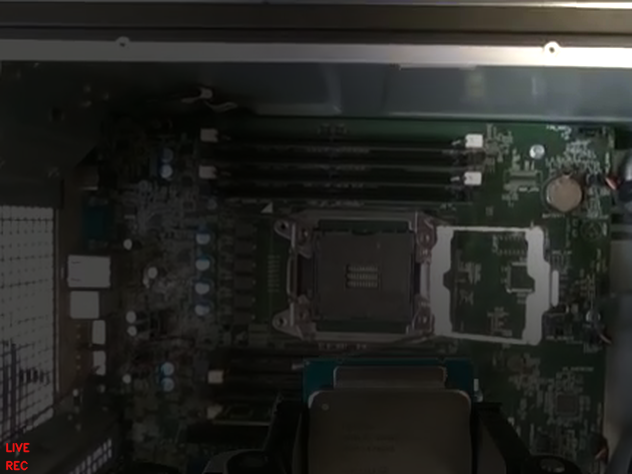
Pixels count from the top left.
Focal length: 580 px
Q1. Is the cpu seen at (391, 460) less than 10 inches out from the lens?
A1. yes

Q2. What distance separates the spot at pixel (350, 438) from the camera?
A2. 6.0 inches

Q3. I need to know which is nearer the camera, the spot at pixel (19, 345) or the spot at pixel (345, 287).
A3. the spot at pixel (19, 345)

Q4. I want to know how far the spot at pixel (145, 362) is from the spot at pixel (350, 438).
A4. 8.8 inches

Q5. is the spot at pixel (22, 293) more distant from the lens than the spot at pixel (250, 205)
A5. no

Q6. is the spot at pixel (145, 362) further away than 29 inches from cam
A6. no

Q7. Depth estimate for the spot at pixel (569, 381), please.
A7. 13.1 inches

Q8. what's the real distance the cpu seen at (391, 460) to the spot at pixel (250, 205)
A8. 8.4 inches

